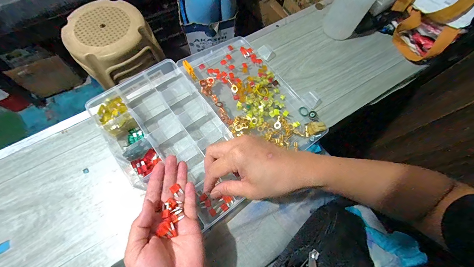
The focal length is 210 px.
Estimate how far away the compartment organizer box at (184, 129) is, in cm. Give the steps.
Opposite edges: (130, 183), (274, 71)
Physical size ≈ 32.7 cm
Size in the image = √((274 − 130)² + (183 − 71)²) = 182 px
Distance from the camera = focal length × physical size ÷ size in the image = 210 × 32.7 ÷ 182 = 37.7 cm
